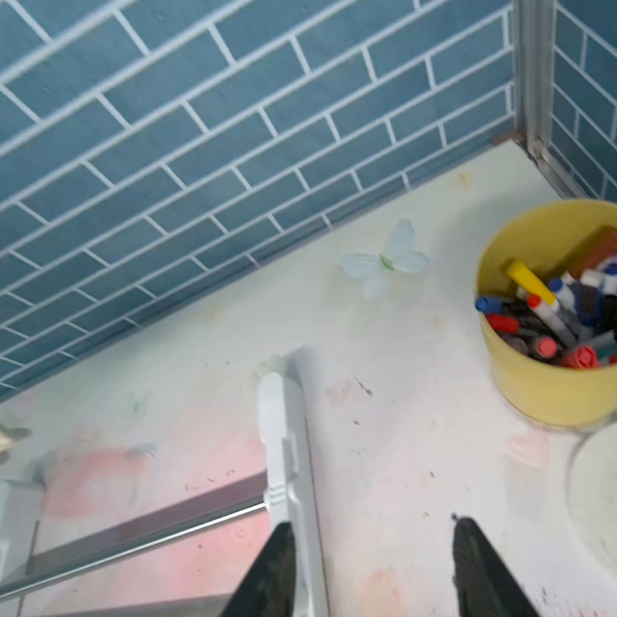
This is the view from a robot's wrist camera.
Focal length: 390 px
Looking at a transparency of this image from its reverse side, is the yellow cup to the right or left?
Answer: left
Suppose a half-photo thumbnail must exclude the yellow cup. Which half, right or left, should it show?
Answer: left
